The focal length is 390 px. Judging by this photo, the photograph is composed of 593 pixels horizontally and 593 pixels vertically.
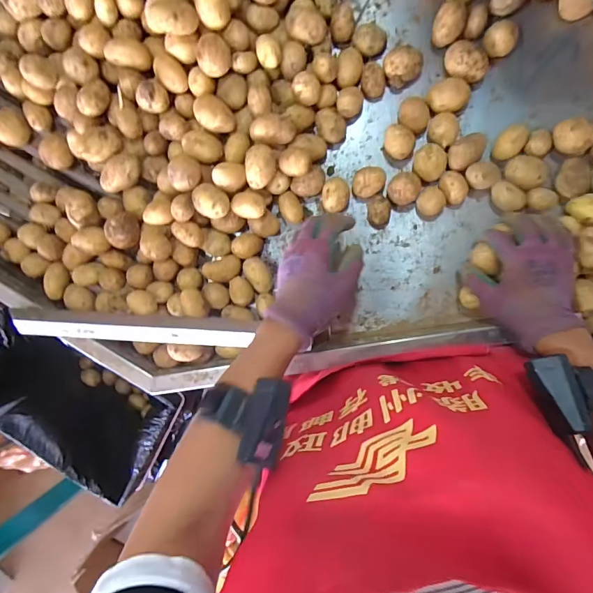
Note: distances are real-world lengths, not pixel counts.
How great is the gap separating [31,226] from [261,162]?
354mm

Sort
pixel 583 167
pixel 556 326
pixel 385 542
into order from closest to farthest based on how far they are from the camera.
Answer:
pixel 385 542, pixel 556 326, pixel 583 167

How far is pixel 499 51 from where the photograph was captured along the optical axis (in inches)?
18.54

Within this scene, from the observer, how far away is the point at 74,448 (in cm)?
79.0

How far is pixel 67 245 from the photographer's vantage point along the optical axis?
559mm

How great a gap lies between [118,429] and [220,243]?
0.61 m

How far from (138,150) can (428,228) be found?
16.13 inches

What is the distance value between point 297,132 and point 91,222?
304 mm

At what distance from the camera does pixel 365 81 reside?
49.5 cm

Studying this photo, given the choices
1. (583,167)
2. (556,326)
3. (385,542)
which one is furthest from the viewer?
(583,167)

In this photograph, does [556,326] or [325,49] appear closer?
[556,326]

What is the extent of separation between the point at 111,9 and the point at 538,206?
57.7 cm

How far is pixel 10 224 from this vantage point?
23.13 inches

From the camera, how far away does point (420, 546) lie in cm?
18.7

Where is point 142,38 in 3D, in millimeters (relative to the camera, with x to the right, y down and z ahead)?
(-198, -332, 503)

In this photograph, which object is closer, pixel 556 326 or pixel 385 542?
pixel 385 542

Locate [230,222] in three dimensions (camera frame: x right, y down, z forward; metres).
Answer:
(-0.088, -0.099, 0.522)

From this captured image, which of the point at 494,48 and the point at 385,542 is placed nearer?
the point at 385,542

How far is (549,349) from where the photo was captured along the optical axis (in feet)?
1.32

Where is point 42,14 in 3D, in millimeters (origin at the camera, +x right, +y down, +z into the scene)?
(-338, -375, 520)

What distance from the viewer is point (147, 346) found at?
0.58 meters

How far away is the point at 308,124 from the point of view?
0.50 meters

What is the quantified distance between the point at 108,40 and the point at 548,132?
1.834ft
